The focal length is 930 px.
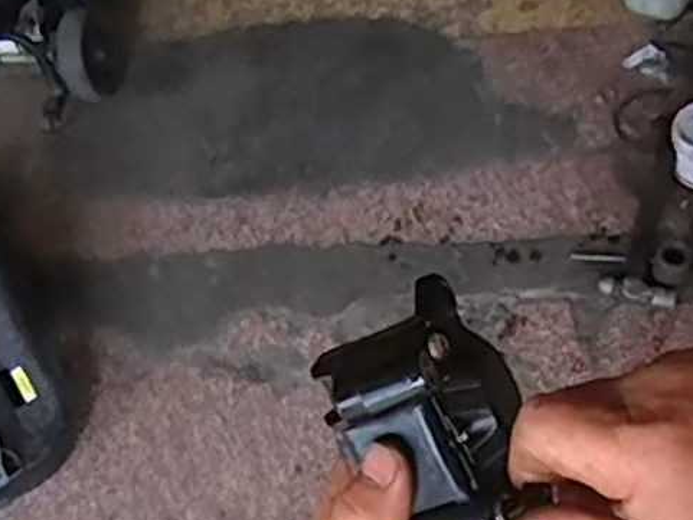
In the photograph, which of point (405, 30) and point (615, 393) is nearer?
point (615, 393)

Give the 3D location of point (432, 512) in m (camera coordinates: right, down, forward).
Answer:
(0.031, 0.090, 0.333)

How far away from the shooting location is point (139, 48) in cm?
195.0

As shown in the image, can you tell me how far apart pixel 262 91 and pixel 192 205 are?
0.289m

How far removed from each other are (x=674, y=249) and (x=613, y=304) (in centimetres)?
12.8

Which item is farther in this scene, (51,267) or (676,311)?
(51,267)

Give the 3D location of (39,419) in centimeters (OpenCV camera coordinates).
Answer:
(-47.2, 24.6, 146.0)

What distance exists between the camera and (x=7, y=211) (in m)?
1.765

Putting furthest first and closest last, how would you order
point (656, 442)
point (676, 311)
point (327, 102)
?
point (327, 102) → point (676, 311) → point (656, 442)

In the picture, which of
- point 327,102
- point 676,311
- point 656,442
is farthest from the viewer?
point 327,102

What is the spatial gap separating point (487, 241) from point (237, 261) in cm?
43.9

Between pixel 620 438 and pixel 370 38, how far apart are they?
169.5 cm

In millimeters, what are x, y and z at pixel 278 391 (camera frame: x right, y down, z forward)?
(-107, 208, 1490)

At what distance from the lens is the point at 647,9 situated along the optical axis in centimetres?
174.8

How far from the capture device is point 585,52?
5.837 feet

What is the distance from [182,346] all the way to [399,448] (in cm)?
128.5

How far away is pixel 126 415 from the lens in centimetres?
151.5

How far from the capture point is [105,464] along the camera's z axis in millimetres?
1472

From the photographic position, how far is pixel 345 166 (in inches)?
67.80

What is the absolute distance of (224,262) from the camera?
5.394 ft

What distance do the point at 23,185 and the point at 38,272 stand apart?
21.4cm

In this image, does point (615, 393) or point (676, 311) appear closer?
point (615, 393)

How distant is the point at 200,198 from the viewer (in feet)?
5.703
